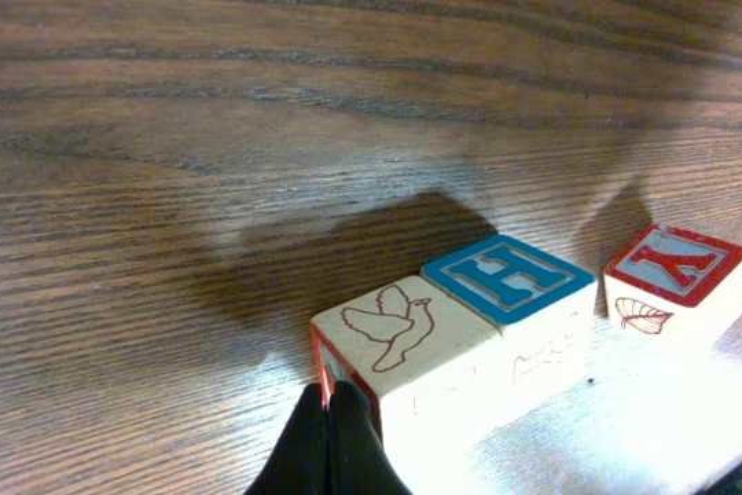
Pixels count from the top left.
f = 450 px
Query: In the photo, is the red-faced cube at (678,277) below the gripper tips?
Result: no
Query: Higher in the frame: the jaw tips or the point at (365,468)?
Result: the jaw tips
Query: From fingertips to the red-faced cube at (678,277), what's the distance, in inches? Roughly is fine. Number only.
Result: 5
